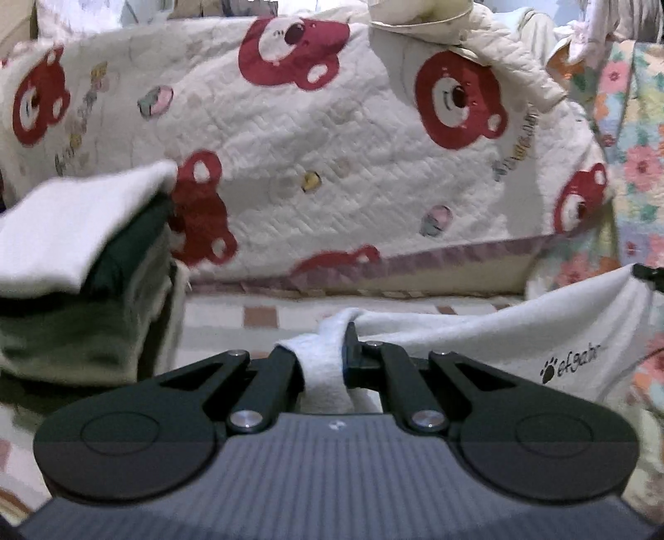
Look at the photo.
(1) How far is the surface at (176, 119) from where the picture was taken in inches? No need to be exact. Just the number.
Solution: 19
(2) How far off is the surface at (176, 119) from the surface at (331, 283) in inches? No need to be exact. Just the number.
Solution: 19
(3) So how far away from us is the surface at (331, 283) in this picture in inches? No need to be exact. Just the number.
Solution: 27
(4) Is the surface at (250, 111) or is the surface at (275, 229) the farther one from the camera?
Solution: surface at (275, 229)
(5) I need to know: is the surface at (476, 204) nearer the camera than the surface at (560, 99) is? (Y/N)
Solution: N
